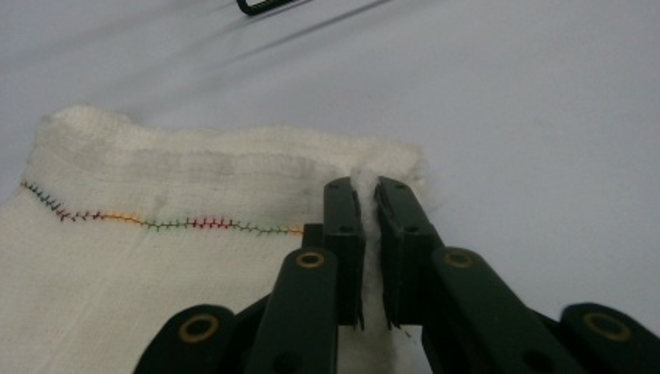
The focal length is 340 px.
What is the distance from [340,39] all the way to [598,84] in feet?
0.372

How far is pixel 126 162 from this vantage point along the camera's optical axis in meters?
0.117

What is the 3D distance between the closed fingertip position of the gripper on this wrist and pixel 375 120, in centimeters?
4.5

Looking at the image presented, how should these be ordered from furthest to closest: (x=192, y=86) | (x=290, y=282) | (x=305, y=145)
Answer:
(x=192, y=86) → (x=305, y=145) → (x=290, y=282)

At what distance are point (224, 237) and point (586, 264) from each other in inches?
4.62

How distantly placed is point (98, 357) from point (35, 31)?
182mm

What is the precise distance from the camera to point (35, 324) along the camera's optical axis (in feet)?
0.309

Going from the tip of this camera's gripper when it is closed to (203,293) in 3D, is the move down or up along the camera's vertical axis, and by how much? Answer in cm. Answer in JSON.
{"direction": "down", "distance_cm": 2.3}

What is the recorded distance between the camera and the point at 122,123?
0.127 metres

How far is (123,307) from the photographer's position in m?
0.095

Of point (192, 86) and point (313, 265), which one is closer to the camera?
point (313, 265)

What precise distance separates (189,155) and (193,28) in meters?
0.092

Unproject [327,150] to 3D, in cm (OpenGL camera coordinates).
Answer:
(-0.1, 1.2, -11.4)

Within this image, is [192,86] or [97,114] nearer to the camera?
[97,114]

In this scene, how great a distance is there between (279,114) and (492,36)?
0.106 meters

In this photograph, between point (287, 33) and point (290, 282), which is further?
point (287, 33)

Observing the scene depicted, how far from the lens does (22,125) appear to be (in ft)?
0.498

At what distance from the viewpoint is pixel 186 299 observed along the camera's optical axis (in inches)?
3.79

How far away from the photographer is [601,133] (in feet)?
0.430

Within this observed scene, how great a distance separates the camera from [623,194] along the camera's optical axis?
0.394ft

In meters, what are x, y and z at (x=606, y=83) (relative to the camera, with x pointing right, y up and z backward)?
(0.116, 0.044, -0.141)

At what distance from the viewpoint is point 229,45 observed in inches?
6.49

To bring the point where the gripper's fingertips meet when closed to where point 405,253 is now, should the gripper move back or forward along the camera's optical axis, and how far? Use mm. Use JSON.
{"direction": "back", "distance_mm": 40}

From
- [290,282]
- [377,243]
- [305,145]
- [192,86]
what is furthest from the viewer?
[192,86]

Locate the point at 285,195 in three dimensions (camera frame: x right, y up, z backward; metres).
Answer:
(-0.014, -0.003, -0.107)

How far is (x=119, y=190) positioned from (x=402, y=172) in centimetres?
9.5

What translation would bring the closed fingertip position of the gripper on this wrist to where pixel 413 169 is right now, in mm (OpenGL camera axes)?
(19, 14, -2)
